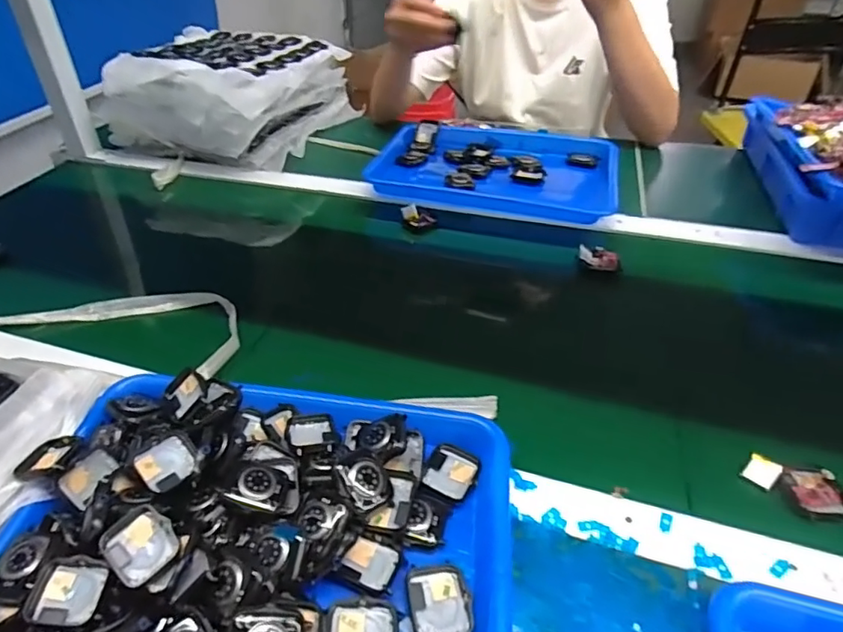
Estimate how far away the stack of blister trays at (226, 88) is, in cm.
98.7
